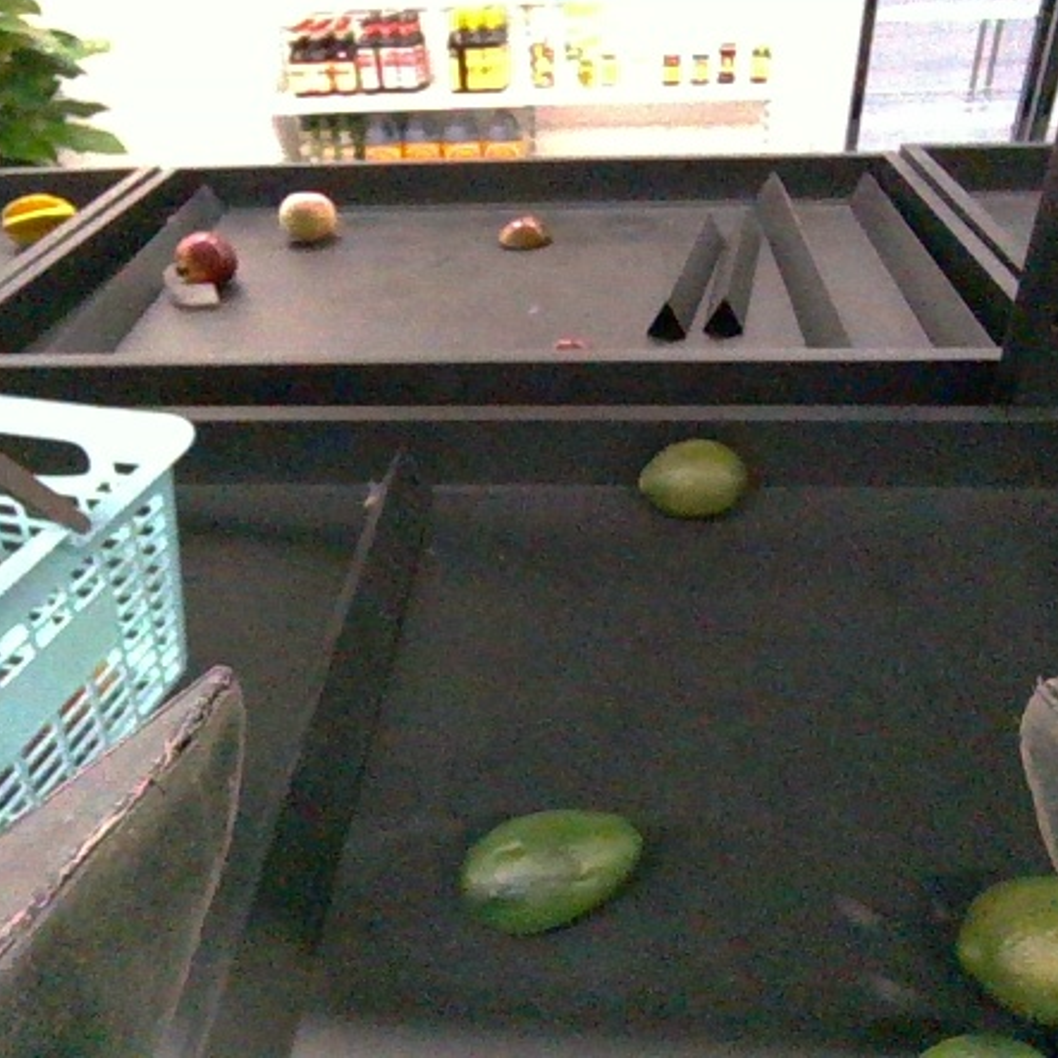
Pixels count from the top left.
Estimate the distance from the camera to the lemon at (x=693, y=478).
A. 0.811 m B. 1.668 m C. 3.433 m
A
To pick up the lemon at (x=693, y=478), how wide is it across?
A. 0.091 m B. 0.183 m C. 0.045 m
A
